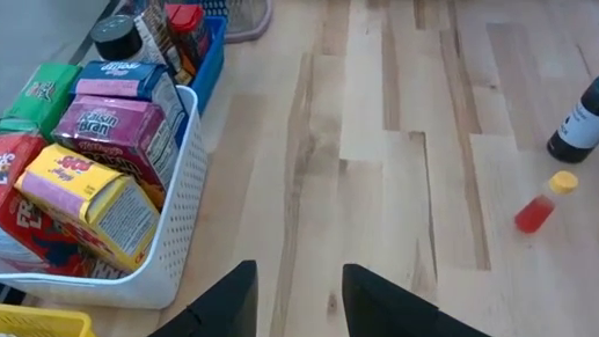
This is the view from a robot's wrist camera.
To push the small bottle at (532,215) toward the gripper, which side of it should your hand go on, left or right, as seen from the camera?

right

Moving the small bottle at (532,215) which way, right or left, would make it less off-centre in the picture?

left

